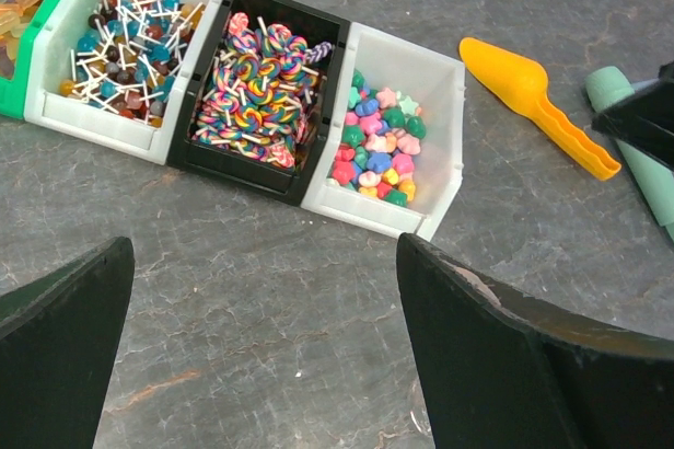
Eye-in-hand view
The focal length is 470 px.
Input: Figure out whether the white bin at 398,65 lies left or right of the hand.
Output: Right
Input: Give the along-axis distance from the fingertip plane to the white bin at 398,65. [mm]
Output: 311 millimeters
